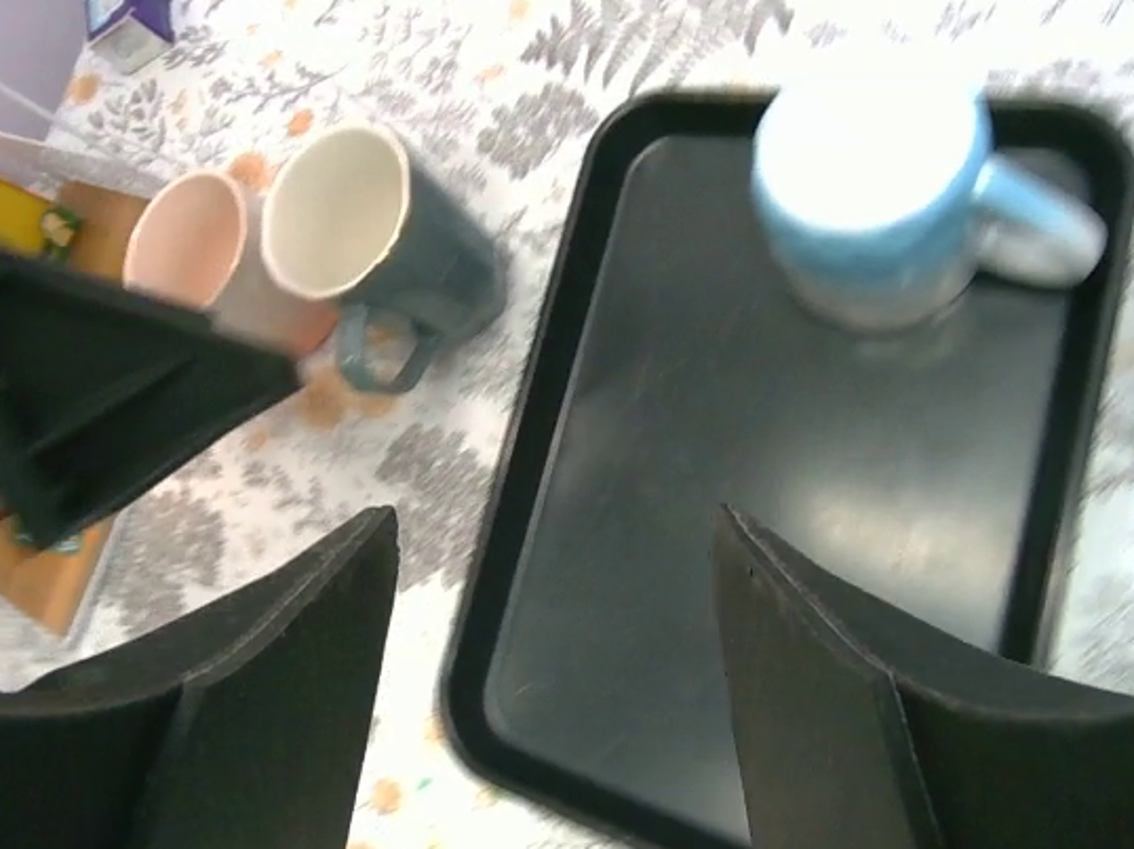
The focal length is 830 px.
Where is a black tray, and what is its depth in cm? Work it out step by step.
Pixel: (917, 458)
Edges: (522, 391), (1070, 538)
Size in pixels = √((1070 - 522)² + (538 - 391)²) = 567 px
Actual size ≈ 23.7 cm
Distance from the camera = focal length · actual size / size in pixels = 830 · 23.7 / 567 = 34.7 cm
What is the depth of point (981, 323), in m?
0.346
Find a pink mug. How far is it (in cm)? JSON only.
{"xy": [194, 258], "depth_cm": 46.9}
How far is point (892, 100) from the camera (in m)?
0.290
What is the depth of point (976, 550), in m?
0.329
